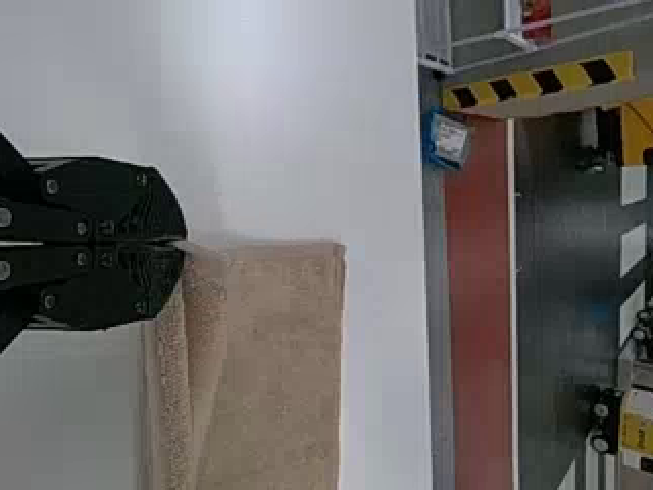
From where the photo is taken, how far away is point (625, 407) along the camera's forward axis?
449.7 centimetres

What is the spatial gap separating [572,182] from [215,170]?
4.364 meters

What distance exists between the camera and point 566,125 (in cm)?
386.8

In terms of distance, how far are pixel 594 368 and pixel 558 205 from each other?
2.240 meters

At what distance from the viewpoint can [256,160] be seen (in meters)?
0.386

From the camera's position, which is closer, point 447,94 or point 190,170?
point 190,170

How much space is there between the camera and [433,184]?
2184 mm

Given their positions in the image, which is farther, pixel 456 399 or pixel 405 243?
pixel 456 399

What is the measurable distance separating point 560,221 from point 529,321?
1042mm

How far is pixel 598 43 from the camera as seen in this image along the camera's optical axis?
1.676m

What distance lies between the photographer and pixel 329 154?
0.449 metres

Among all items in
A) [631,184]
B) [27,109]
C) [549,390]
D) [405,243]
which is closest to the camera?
[27,109]

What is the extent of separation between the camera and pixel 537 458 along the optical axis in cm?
350.1

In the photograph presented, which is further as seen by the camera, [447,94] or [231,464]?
[447,94]

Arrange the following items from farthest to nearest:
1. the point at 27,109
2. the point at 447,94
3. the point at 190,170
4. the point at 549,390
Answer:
the point at 549,390 > the point at 447,94 > the point at 190,170 > the point at 27,109

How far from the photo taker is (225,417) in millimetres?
355

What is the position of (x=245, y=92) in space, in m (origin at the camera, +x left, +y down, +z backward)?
(0.069, -0.130, -0.376)

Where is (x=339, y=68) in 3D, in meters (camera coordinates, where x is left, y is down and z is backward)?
(-0.014, -0.182, -0.454)

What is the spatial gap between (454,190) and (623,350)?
520.2 cm

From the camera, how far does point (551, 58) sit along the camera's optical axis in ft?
5.894

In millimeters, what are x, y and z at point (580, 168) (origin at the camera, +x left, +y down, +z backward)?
(-2457, -742, -4211)

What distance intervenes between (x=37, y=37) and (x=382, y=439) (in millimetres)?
507

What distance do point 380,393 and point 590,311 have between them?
4.928 meters
